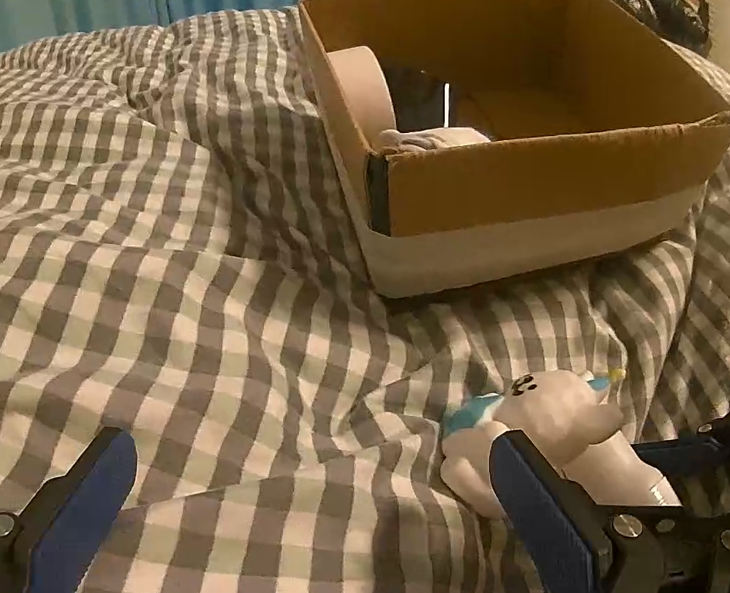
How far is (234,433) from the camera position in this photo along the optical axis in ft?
0.401

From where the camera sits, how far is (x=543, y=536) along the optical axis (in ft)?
0.250

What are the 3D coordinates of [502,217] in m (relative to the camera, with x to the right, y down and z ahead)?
(0.058, -0.033, 0.175)

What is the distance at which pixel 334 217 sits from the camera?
247mm

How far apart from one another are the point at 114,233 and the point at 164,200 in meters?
0.042

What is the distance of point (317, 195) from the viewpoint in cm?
25.6

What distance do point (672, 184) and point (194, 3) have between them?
2212mm

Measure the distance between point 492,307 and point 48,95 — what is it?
13.77 inches

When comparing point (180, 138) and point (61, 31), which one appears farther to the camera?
point (61, 31)

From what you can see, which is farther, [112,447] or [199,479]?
[199,479]

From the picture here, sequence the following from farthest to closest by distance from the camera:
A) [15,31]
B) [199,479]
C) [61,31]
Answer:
[61,31] > [15,31] > [199,479]

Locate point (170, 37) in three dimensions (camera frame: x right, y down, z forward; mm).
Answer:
(-216, -303, 405)

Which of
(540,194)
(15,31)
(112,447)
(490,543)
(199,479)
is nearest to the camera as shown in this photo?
(112,447)

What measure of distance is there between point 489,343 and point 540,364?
1.08 inches

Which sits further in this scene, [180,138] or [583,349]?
[180,138]

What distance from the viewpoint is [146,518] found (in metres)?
0.091

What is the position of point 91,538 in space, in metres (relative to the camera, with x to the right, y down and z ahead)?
(-0.056, 0.051, 0.068)

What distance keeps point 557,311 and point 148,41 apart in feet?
1.568

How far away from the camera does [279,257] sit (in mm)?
215

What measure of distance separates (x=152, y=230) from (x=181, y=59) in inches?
10.14

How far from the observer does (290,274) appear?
0.193 m

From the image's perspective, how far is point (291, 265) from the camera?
21.5 cm

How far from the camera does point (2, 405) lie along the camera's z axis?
0.289 ft
